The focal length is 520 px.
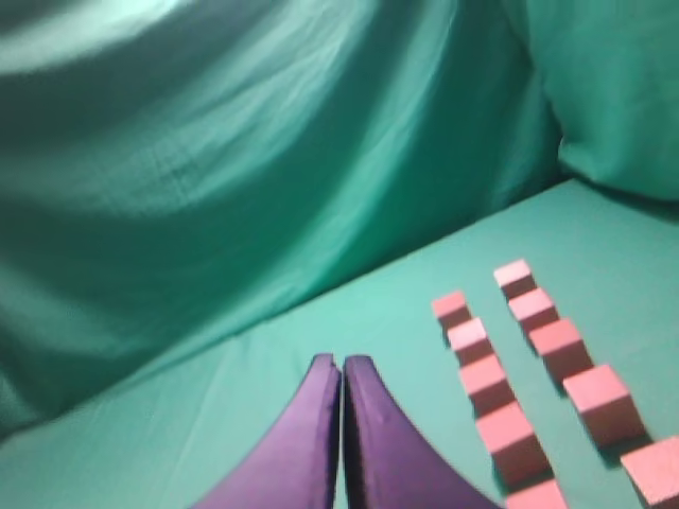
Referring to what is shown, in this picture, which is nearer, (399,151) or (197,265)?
(399,151)

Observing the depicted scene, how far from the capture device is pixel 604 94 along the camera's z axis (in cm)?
50.8

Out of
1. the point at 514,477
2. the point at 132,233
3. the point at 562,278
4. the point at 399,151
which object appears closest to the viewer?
the point at 514,477

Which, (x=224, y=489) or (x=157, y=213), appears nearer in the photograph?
(x=224, y=489)

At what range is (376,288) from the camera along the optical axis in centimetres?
67.5

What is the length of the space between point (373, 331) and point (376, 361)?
6.2 cm

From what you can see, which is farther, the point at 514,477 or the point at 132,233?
the point at 132,233

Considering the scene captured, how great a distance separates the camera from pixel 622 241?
491 mm

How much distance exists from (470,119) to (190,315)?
1.691 ft

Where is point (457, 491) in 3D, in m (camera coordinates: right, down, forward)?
(0.015, 0.033, 0.068)

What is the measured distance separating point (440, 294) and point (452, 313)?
0.096 m

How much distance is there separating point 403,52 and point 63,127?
1.574ft

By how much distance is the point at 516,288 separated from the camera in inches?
18.65

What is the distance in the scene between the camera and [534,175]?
0.697 meters

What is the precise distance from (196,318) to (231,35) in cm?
42.8

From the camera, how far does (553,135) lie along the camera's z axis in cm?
67.5

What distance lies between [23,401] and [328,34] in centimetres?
78.1

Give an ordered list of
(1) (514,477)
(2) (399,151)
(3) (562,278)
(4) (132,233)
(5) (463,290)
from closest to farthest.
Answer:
(1) (514,477) < (3) (562,278) < (5) (463,290) < (2) (399,151) < (4) (132,233)

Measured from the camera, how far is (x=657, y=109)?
44.7 centimetres

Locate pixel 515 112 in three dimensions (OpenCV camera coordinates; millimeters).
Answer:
(227, -161, 686)

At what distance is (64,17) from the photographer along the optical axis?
2.280 feet

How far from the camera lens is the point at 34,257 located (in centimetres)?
80.3

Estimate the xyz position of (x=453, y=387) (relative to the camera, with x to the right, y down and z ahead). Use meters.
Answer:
(0.090, 0.123, 0.420)
